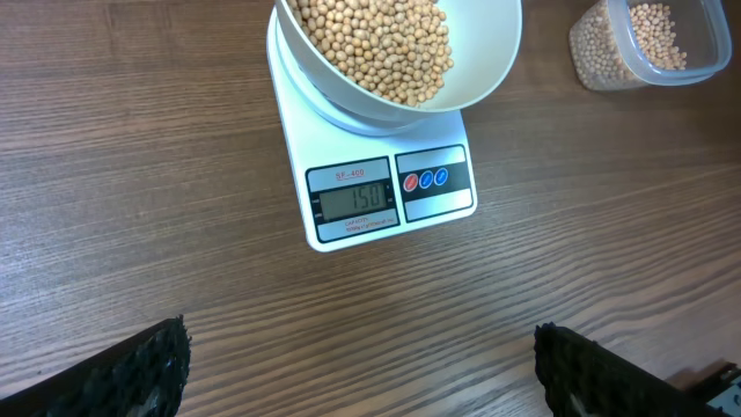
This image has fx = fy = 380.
Query: Looking at this frame, how far are the fingertips from the smooth white bowl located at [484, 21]? I need it in cm. Leave out the unit.
Result: 26.3
Query: Along the approach vector, what's the offset from the TCP to the scale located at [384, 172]? I need it in cm. Leave out the unit.
Result: 20.6
Query: The gripper must shift which way to line up with the scale, left or right?
Result: right
